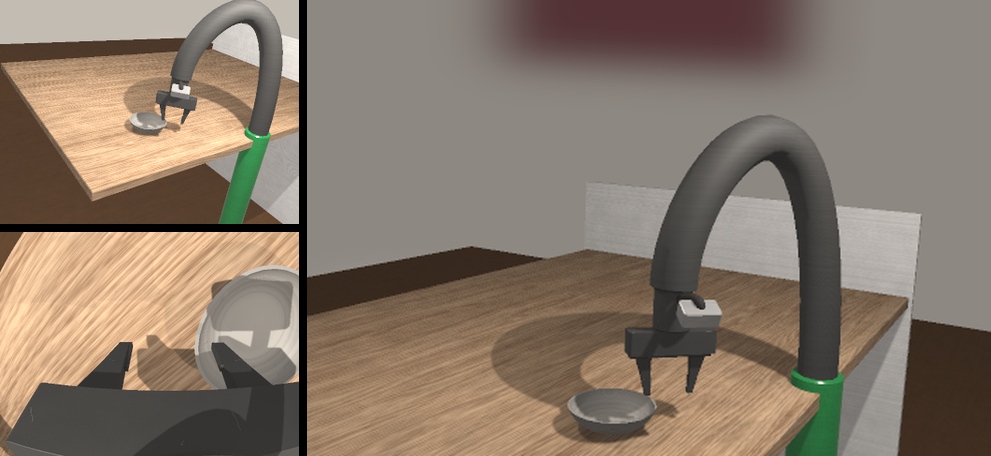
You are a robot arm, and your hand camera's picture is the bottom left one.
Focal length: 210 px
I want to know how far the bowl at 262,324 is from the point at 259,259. approx. 6.3 cm
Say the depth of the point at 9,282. approx. 17.2 cm
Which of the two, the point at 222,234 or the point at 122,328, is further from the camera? the point at 122,328
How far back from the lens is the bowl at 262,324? approx. 18.2 cm
